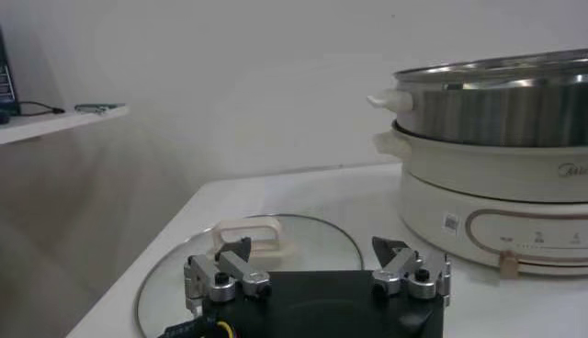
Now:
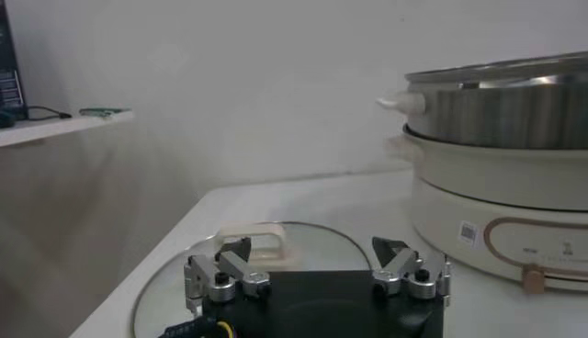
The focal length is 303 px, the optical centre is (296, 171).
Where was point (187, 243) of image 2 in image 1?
[186, 236]
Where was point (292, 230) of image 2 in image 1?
[287, 222]
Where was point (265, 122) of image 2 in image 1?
[259, 117]
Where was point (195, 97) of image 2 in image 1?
[189, 92]
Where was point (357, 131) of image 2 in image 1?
[349, 125]
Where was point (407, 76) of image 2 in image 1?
[395, 75]
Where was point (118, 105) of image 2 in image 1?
[114, 101]
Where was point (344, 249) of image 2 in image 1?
[337, 240]
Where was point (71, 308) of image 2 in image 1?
[68, 300]
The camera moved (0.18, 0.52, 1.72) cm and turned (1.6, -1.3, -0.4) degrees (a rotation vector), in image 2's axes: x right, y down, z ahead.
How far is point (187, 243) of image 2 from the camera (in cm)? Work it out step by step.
In image 1: (186, 236)
Lens distortion: small
Corrected for the turn = (186, 236) rotated by (-1.6, 1.3, 0.4) degrees = (193, 244)
Shift in x = 193 - 187 = 6 px, too small to triangulate
Depth by eye ≈ 49.3 cm
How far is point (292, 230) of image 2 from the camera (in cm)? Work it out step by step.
In image 1: (287, 222)
Lens distortion: small
Corrected for the turn = (287, 222) rotated by (-1.6, 1.3, 0.4) degrees = (293, 231)
Shift in x = 293 - 292 = 1 px, too small to triangulate
Depth by eye ≈ 48.6 cm
